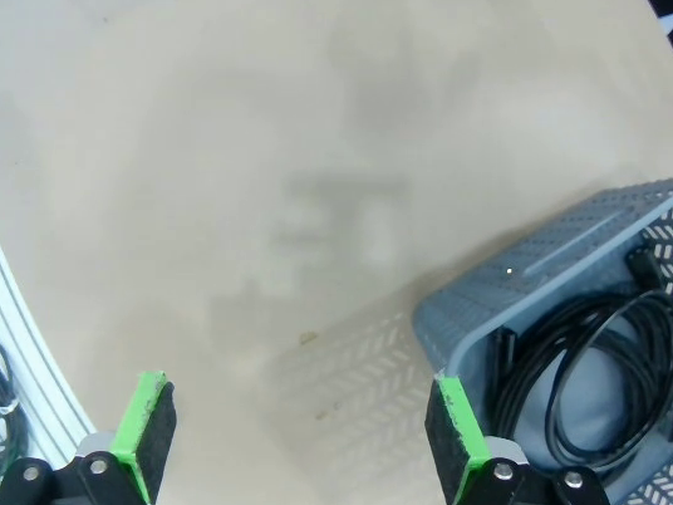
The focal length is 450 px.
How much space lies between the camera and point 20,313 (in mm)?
443

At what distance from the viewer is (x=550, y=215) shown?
1.028 feet

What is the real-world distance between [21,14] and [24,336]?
0.35m

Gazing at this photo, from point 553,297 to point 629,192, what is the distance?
96mm

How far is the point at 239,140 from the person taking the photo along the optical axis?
0.984ft

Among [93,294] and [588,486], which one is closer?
[588,486]

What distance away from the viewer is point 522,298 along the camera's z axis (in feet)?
0.61

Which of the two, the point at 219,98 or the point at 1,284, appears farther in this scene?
the point at 1,284

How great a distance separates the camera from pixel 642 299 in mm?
283

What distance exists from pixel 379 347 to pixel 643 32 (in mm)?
356

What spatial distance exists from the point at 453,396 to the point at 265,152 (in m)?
0.23

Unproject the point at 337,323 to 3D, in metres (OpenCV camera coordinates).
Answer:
(0.000, 0.049, 0.312)

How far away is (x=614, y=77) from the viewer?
0.31m

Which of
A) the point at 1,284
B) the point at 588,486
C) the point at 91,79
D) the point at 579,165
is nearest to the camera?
the point at 588,486

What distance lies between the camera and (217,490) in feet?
1.04

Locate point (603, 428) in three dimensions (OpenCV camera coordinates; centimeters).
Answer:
(22.8, 15.2, 32.6)

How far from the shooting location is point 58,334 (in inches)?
11.93

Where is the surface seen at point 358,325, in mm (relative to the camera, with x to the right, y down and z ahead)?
(15, 51, 312)

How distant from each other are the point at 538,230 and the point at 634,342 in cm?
13.3

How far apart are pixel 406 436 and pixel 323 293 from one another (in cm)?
12.6

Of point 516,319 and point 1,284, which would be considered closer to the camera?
point 516,319

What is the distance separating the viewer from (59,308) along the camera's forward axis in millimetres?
302

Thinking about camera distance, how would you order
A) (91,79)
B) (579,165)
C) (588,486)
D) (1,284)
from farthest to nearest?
(1,284)
(579,165)
(91,79)
(588,486)
